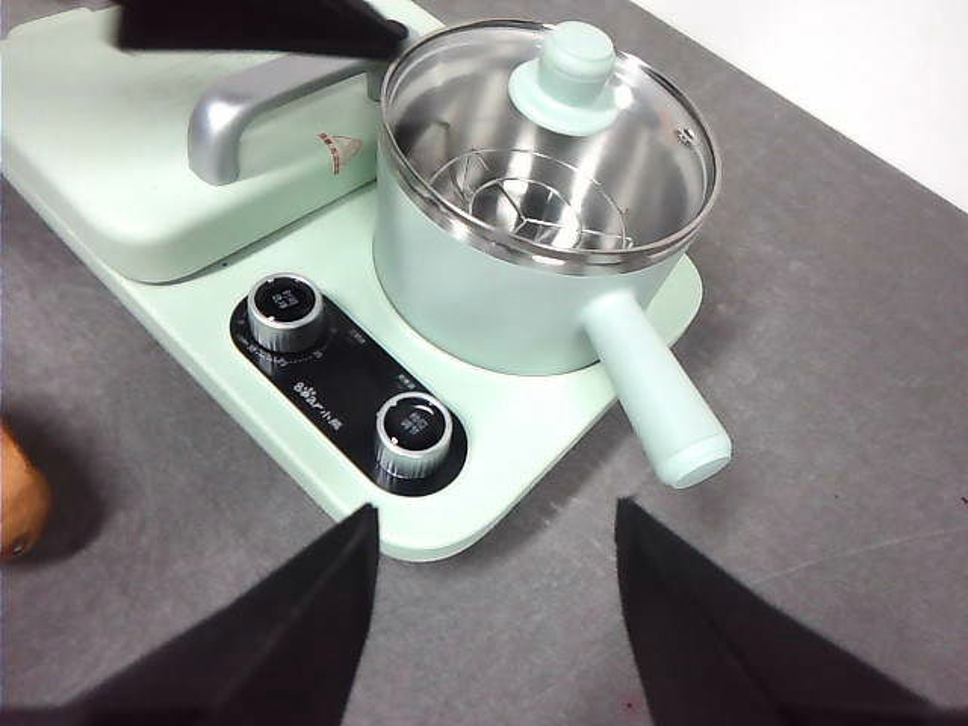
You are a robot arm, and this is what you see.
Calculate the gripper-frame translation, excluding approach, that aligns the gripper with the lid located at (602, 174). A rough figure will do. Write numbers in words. Fifty-four millimetres to the right, thirty-four millimetres up
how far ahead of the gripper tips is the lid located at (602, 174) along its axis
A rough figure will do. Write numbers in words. Two hundred fifty-eight millimetres
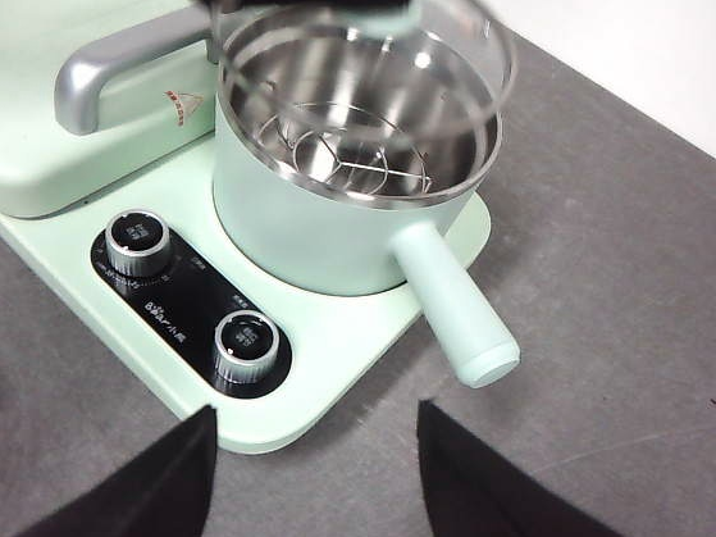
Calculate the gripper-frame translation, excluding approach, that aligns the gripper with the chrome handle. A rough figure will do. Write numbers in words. Ninety-five millimetres to the left, eighty millimetres up
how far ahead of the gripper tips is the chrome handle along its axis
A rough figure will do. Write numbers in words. Two hundred thirty-eight millimetres
